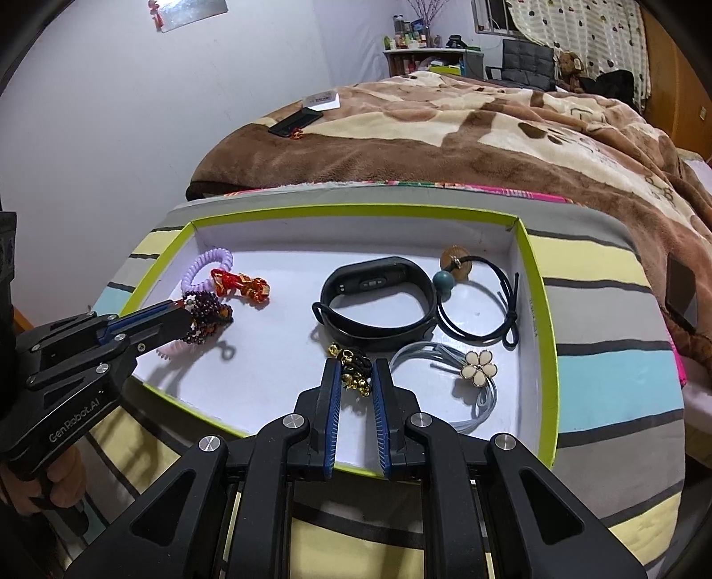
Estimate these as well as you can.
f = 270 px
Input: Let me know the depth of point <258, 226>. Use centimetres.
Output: 21.2
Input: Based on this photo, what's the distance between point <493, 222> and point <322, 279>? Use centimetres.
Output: 12.0
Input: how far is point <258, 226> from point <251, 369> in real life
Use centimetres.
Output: 12.1
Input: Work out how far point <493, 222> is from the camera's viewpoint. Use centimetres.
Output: 15.5
